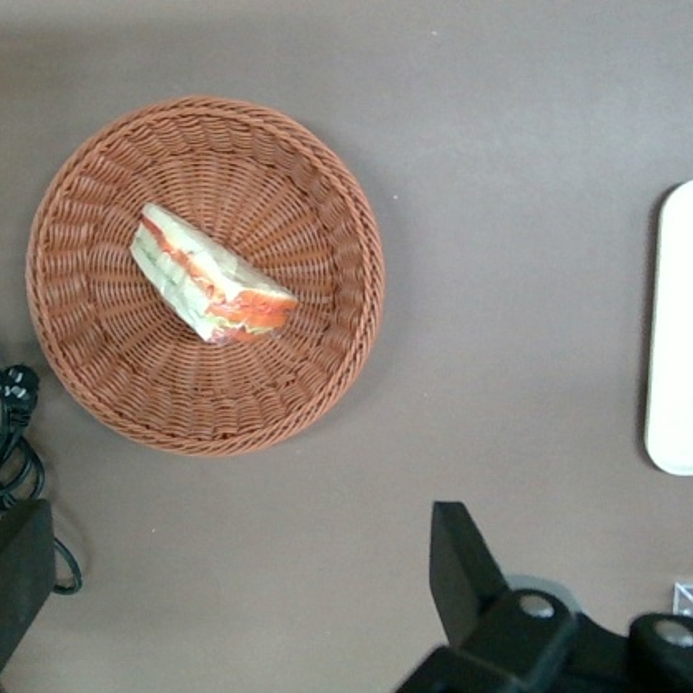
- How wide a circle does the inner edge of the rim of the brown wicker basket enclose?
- 27.3 centimetres
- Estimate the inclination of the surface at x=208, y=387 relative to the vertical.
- 83°
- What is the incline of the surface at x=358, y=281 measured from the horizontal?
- 59°
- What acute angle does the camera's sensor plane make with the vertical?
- 78°
